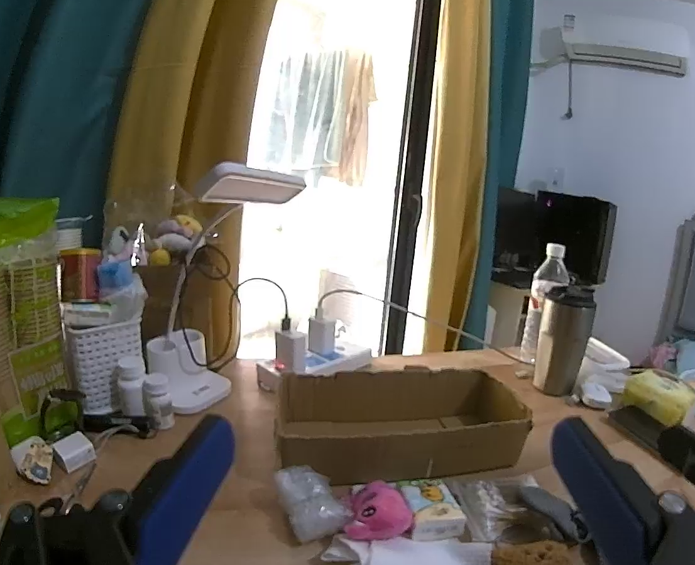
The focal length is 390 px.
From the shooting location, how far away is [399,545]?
0.245m

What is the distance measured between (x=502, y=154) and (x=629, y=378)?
1.492 meters

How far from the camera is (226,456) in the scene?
10.5 centimetres

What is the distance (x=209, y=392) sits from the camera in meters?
0.483

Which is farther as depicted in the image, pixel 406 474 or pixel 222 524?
pixel 406 474

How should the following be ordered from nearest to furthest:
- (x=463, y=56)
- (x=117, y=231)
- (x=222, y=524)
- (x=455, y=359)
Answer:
(x=222, y=524), (x=117, y=231), (x=455, y=359), (x=463, y=56)

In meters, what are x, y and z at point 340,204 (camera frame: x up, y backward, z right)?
(0.402, -1.966, -0.038)

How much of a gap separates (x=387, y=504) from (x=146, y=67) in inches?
28.32

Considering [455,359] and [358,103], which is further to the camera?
[358,103]

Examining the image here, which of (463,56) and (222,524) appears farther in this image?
(463,56)

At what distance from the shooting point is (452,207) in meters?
1.165

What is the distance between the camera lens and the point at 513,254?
187.2cm

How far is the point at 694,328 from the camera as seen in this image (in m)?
1.520

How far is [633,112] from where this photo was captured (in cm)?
167.7

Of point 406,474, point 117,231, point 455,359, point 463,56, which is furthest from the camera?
point 463,56

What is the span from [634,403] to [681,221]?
75.12 inches

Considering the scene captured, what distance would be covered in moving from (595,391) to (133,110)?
0.893 m

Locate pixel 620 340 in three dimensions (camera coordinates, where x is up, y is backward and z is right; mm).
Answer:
(-328, -1877, 1635)

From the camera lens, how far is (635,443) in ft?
1.254

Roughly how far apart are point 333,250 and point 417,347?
3.139 ft

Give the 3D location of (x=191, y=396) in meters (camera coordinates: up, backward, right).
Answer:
(-0.145, -0.461, -0.208)

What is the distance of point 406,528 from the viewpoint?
0.255 metres

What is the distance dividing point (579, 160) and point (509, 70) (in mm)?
775
